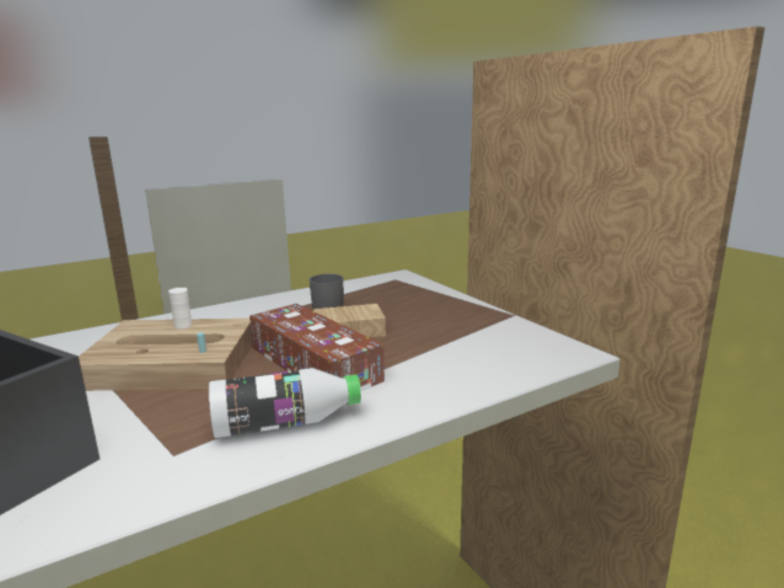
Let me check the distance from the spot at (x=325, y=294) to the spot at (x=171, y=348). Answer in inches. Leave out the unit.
9.4
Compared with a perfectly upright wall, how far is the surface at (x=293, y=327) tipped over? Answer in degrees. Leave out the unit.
90
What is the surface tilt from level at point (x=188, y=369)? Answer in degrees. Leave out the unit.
88
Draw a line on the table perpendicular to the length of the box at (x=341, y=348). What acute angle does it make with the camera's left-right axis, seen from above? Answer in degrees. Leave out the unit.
40
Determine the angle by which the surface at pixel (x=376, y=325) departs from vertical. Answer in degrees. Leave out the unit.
1
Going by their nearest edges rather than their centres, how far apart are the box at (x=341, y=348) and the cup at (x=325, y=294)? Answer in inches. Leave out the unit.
2.1
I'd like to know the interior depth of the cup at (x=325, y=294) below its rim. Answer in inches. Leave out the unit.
2.4
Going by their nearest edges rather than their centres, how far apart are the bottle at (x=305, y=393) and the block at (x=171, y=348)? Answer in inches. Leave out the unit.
2.8
